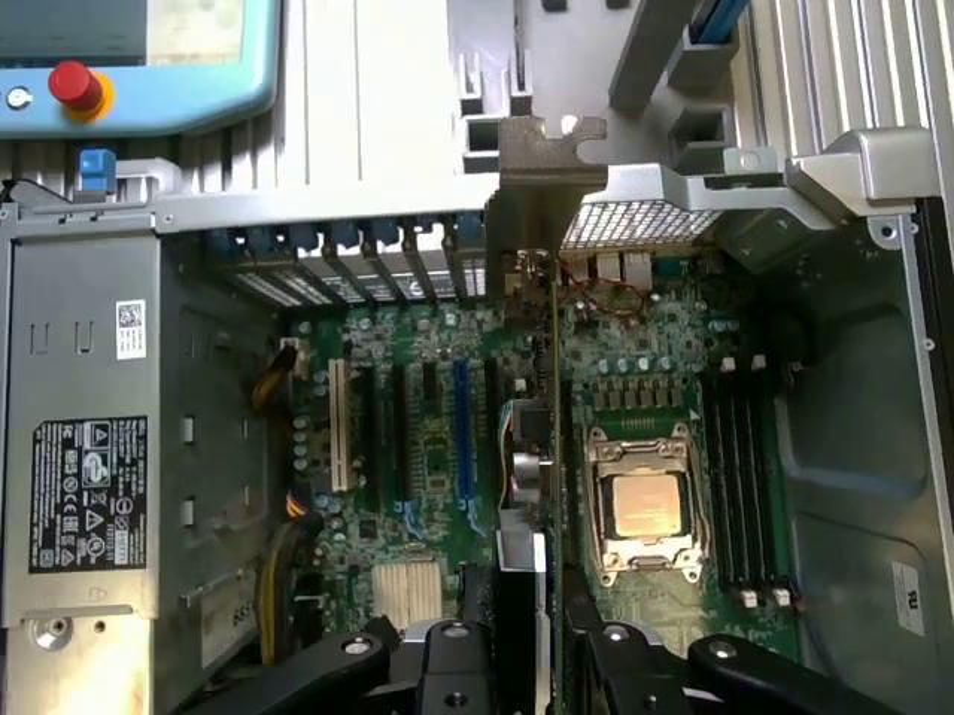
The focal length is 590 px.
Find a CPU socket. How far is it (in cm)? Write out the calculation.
Location: (641, 483)
Endpoints: (641, 442), (647, 568)
Apparent span = sqrt((647 - 641)^2 + (568 - 442)^2) = 126 px
Real span ≈ 8.1 cm
Depth = focal length * real span / apparent span = 590 * 8.1 / 126 = 37.9 cm
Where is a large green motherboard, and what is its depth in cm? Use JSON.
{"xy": [415, 510], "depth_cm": 38.5}
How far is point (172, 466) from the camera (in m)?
0.259
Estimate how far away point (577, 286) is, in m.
0.392
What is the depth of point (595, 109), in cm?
43.0
